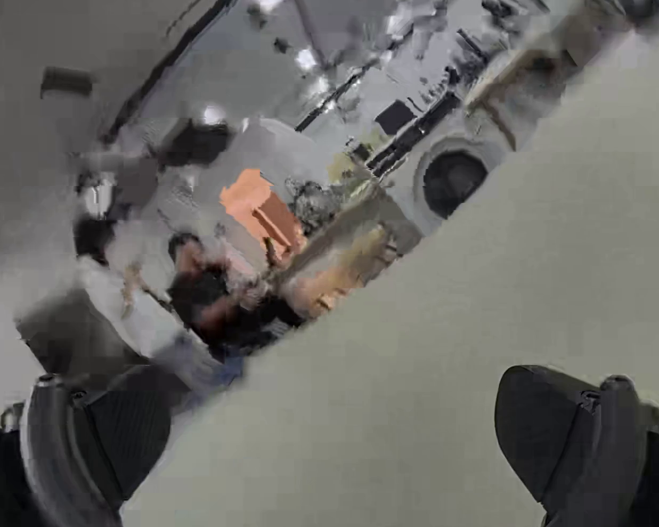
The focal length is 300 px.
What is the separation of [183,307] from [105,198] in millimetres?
4789

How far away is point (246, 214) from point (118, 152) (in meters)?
3.538

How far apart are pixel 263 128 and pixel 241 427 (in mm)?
6380

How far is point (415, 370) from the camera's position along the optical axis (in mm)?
508

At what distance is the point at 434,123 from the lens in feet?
4.215

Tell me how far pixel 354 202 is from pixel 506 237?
3.482ft

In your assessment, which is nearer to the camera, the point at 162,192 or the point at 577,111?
the point at 577,111

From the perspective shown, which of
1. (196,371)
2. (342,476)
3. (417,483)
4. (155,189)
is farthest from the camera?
(155,189)

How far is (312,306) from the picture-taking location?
1977mm

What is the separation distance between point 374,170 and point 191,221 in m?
5.617

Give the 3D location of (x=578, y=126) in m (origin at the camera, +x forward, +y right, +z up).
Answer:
(0.631, 0.743, 0.374)

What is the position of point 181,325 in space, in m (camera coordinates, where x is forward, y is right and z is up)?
(1.452, -0.761, -0.340)

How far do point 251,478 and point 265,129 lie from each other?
655.3cm

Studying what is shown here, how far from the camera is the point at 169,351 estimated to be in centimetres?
135.4

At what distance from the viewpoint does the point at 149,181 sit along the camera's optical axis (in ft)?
17.541

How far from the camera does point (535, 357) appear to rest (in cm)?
33.9

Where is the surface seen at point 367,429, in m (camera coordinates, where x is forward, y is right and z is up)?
(0.458, 0.062, -0.276)

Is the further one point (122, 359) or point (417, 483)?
point (122, 359)

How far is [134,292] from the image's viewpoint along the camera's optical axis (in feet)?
4.490

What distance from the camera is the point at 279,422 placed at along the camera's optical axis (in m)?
0.628

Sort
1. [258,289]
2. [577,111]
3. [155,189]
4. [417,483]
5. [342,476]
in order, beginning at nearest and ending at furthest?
[417,483]
[342,476]
[577,111]
[258,289]
[155,189]

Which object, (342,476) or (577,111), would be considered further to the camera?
(577,111)

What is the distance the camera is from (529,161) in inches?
30.39
